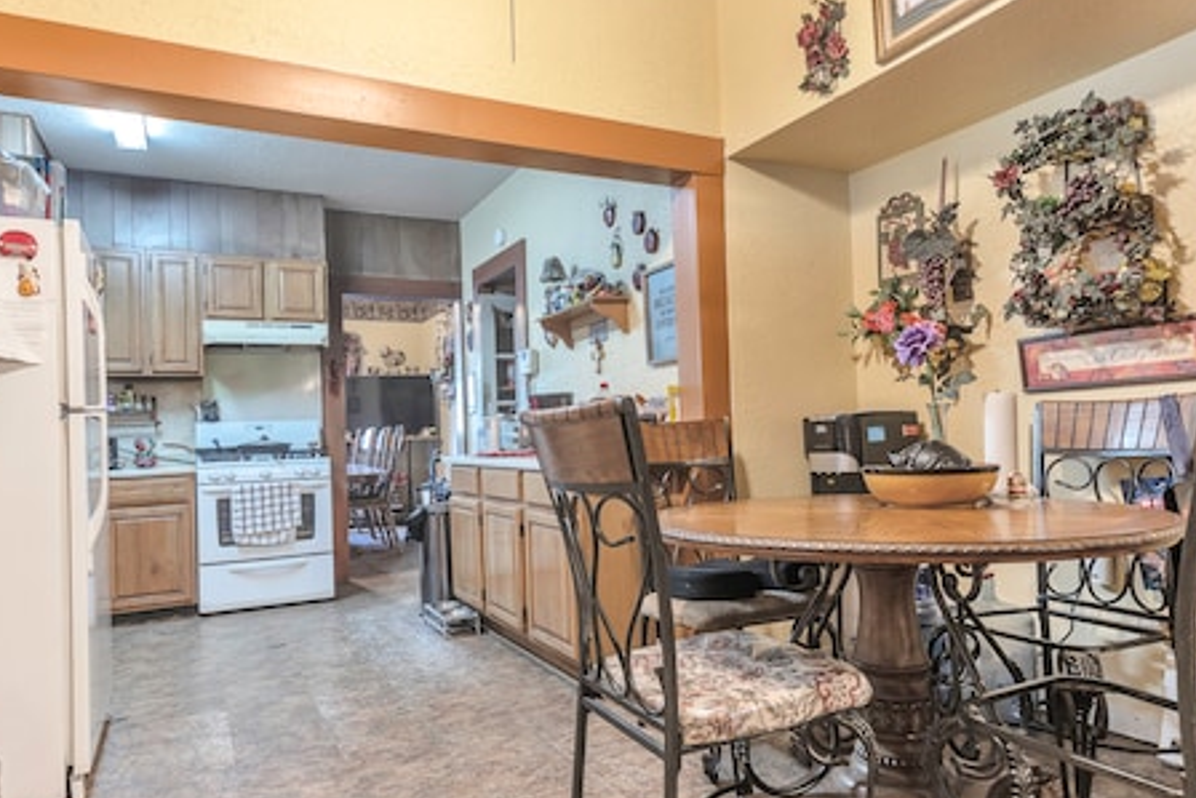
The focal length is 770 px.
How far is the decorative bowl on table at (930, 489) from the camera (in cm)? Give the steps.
Edges: (865, 487), (996, 484)
Real span ≈ 29.2 cm
Span in pixels = √((996 - 865)² + (487 - 484)²) = 131 px
Depth = focal length × real span / span in pixels = 770 × 29.2 / 131 = 171.6 cm
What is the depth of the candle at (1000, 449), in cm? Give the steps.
Edges: (1003, 390), (1004, 495)
Real span ≈ 25.9 cm
Span in pixels = √((1004 - 1003)² + (495 - 390)²) = 105 px
Depth = focal length × real span / span in pixels = 770 × 25.9 / 105 = 189.9 cm
